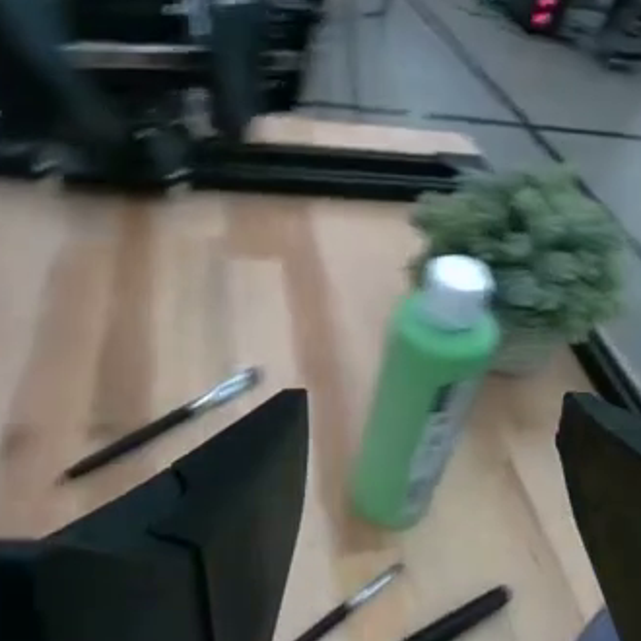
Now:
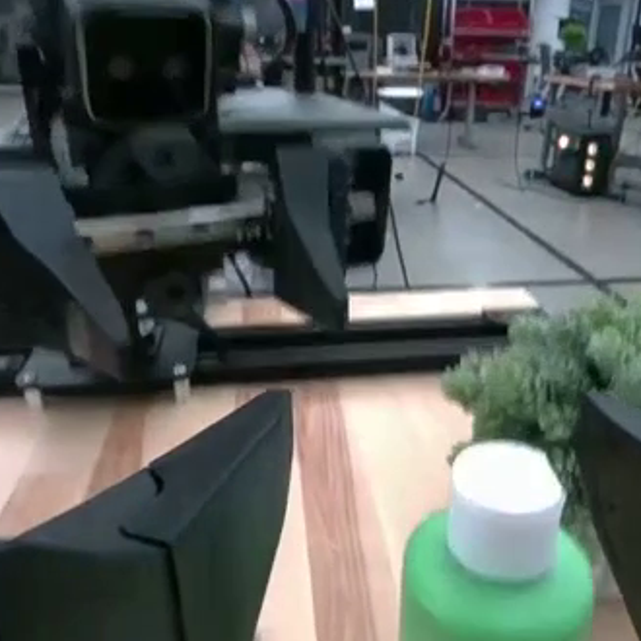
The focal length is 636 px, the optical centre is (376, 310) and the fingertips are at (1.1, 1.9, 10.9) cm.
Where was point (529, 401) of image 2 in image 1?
[467, 233]
